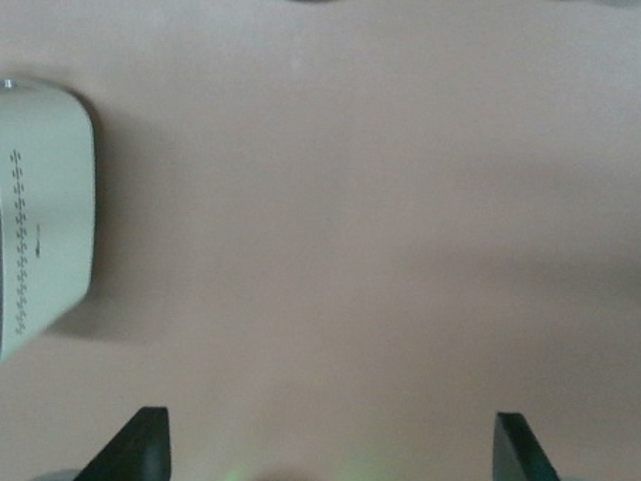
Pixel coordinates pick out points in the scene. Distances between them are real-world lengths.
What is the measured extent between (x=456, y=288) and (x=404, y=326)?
76mm

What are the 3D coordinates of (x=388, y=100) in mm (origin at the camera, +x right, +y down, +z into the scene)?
(71, -144, 563)

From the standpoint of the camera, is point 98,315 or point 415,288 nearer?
point 415,288

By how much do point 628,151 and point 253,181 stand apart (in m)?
0.400

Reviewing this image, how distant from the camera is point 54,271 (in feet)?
1.829

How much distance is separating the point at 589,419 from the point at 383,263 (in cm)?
32.1

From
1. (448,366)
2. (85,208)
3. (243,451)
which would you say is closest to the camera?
(85,208)

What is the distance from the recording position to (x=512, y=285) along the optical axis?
0.607 metres

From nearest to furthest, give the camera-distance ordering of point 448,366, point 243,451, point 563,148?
point 563,148, point 448,366, point 243,451

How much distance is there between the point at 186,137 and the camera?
600mm

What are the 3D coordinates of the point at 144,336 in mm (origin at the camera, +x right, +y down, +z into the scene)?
(-209, 115, 678)

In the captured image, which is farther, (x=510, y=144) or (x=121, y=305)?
(x=121, y=305)

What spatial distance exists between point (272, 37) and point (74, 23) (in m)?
0.203

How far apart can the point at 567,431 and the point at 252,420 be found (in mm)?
390

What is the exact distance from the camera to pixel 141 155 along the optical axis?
61.1cm

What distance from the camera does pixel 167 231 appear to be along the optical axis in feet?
2.082

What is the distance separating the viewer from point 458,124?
0.561 metres

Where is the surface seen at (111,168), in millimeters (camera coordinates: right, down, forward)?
(-227, -79, 620)

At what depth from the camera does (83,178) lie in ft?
1.907

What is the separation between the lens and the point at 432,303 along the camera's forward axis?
2.048ft

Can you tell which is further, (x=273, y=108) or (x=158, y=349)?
(x=158, y=349)

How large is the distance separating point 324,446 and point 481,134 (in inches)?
16.73

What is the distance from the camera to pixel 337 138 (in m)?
0.581
